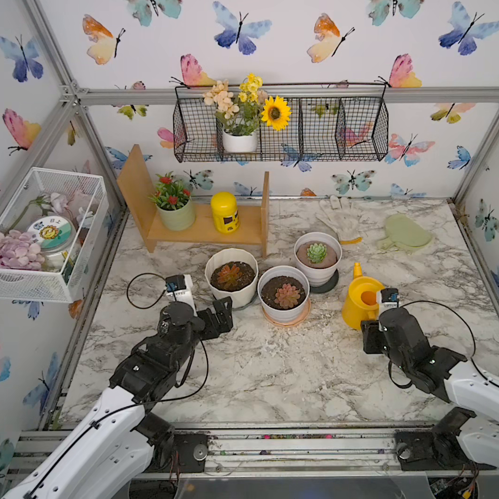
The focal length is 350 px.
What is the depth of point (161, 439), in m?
0.649
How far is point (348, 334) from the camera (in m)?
0.924
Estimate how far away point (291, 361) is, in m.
0.880
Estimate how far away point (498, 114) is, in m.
0.999
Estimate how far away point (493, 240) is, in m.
1.089
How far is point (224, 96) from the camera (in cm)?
85.0
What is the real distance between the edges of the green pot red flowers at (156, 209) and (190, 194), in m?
0.104
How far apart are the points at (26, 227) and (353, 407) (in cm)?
78.7
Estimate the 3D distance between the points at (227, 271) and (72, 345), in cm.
47.1
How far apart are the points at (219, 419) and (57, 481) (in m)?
0.406
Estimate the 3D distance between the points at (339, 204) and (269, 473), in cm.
80.4
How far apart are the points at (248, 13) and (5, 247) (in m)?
0.705
